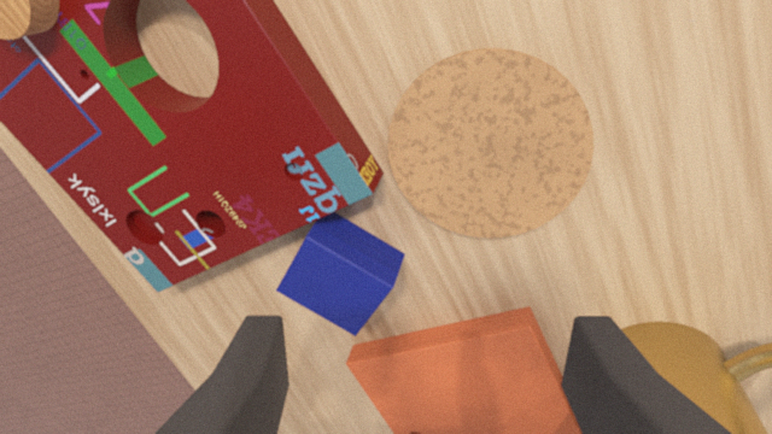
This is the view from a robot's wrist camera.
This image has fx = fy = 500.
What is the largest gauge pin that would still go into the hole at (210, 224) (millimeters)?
17
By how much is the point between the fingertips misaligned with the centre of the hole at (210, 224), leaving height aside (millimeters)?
135
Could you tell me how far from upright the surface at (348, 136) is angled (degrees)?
0
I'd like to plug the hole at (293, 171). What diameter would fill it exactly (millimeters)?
9
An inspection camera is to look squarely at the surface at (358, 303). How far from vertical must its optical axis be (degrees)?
0
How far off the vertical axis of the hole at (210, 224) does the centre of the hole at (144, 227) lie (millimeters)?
41
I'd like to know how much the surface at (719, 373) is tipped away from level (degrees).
87
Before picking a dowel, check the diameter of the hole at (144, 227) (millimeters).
22
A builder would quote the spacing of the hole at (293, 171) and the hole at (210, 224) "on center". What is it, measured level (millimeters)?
60
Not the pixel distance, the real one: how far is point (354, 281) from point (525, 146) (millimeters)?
102
